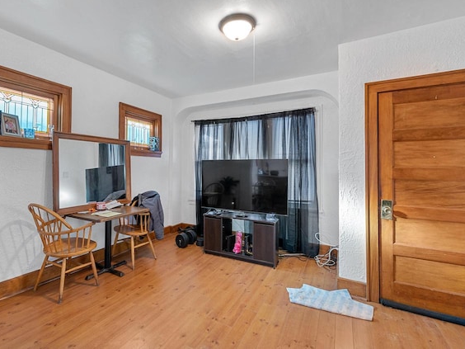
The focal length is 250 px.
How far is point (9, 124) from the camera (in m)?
2.443
